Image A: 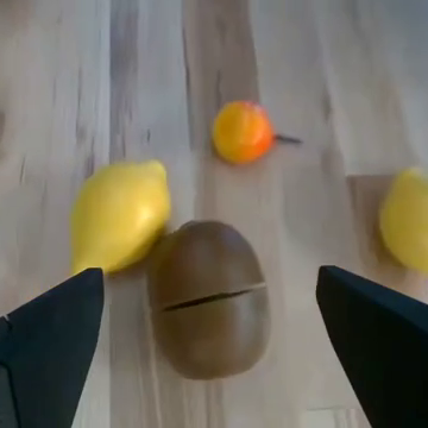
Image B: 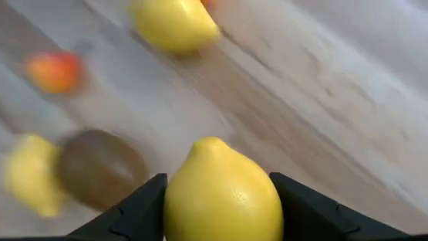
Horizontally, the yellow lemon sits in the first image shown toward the left.
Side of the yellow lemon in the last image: left.
